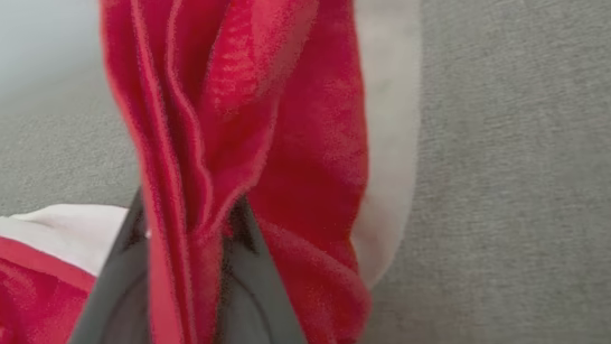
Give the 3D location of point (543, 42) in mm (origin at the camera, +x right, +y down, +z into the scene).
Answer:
(82, -47, 212)

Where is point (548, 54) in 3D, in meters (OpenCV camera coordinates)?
(0.083, -0.042, 0.209)

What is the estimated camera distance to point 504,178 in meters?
0.197

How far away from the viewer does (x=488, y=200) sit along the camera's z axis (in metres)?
0.197

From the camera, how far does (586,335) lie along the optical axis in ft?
0.546

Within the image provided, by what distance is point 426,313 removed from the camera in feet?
0.627

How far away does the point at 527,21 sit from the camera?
22.0 centimetres

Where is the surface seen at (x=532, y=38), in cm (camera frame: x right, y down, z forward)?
(8.0, -4.9, 21.6)

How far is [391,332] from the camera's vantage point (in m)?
0.195

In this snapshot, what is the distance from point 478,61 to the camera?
22.4 centimetres

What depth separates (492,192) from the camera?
19.7cm

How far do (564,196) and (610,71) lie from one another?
0.147 feet

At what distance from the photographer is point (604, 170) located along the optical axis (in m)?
0.182
